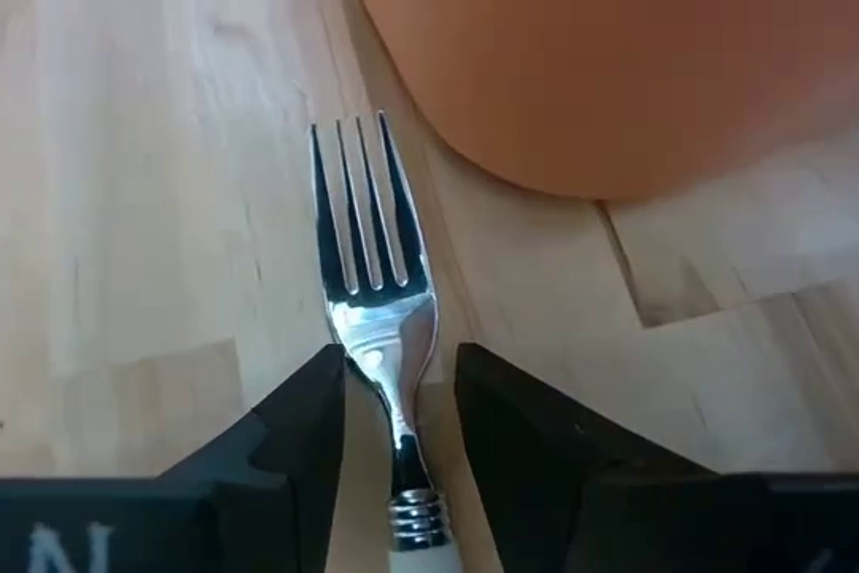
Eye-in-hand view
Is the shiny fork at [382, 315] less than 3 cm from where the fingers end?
yes
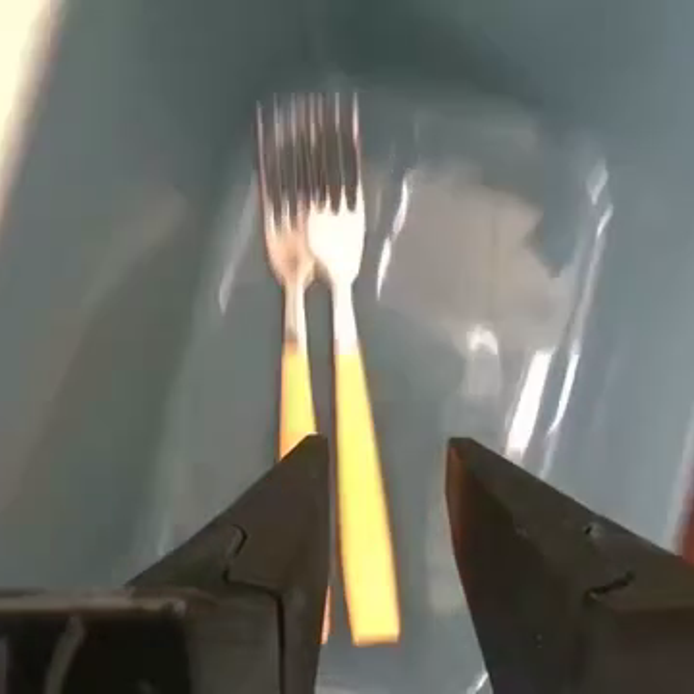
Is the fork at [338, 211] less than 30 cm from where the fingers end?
yes
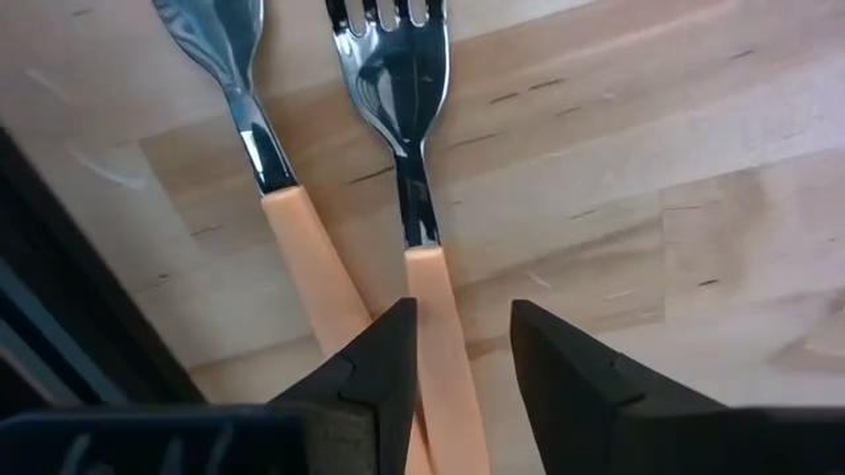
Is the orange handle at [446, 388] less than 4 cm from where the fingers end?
yes
